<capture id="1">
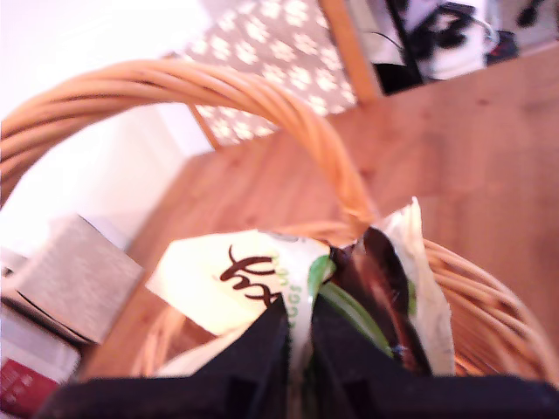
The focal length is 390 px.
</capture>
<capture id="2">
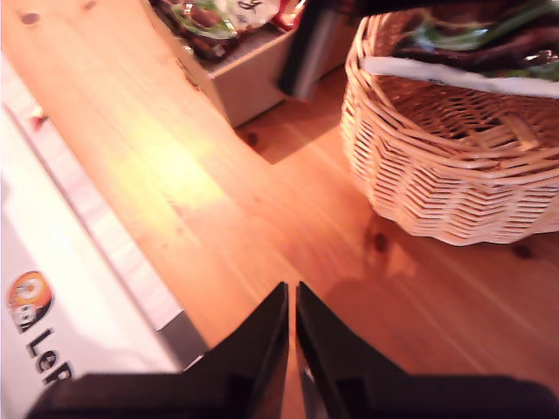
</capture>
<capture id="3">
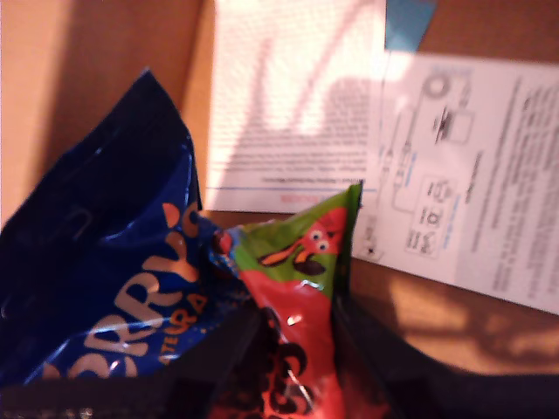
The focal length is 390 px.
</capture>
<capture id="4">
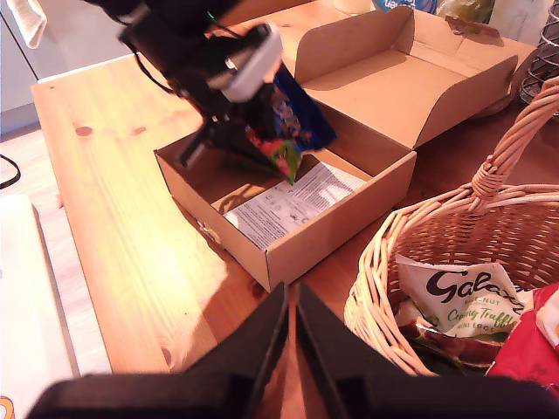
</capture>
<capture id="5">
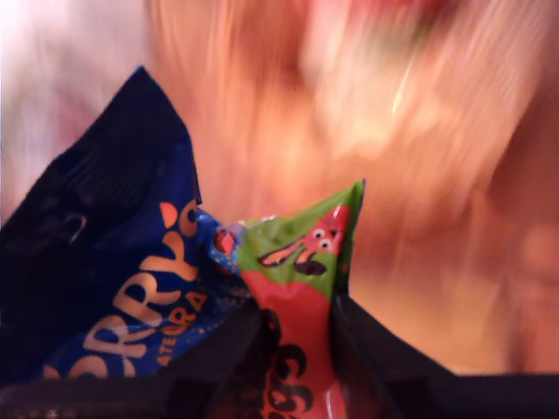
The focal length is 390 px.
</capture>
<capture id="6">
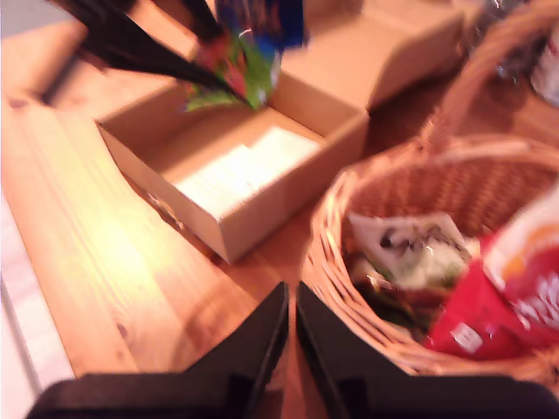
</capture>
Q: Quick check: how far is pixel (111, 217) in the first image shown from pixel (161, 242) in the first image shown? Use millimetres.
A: 100mm
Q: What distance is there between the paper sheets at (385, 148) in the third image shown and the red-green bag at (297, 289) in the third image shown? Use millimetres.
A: 71mm
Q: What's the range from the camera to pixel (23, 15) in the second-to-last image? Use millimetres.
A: 487mm
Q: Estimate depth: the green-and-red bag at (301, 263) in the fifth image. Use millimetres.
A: 115mm
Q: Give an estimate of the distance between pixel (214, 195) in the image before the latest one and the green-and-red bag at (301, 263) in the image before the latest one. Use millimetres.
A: 303mm
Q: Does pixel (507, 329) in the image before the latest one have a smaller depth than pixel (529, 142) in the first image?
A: yes
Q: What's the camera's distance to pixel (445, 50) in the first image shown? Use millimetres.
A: 1237mm
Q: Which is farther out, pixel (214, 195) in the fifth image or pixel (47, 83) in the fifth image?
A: pixel (47, 83) in the fifth image
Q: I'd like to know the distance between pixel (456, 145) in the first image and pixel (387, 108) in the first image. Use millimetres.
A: 140mm
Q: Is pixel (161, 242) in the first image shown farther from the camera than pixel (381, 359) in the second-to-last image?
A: yes
